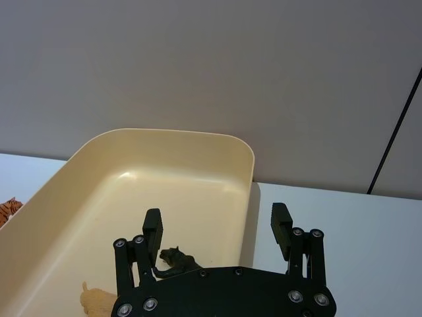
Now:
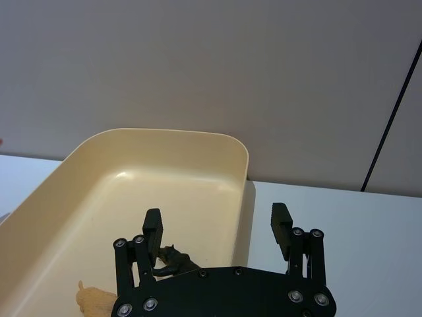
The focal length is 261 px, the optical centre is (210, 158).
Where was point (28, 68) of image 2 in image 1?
[32, 67]
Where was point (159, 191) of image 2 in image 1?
[163, 192]
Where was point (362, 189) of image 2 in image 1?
[369, 192]
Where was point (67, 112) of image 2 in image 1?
[71, 112]
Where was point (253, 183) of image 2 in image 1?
[258, 184]
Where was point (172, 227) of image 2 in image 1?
[176, 228]
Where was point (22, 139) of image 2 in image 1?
[25, 138]
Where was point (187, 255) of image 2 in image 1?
[192, 257]
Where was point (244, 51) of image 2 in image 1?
[251, 51]
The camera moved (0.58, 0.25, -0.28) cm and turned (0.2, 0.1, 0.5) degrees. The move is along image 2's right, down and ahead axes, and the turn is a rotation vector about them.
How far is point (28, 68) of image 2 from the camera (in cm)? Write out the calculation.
In image 1: (32, 67)
Lens distortion: small
With the camera's turn undone = (32, 67) rotated by (-0.2, -0.1, -0.5) degrees = (31, 69)
Disparity in x = 31 - 28 = 3 px, too small to triangulate
Depth ≈ 35.3 cm
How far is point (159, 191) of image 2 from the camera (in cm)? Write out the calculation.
In image 1: (163, 192)
Lens distortion: small
With the camera's turn undone = (163, 192) rotated by (-0.2, -0.1, -0.5) degrees = (163, 193)
Disparity in x = 163 - 159 = 4 px, too small to triangulate
Depth ≈ 39.2 cm
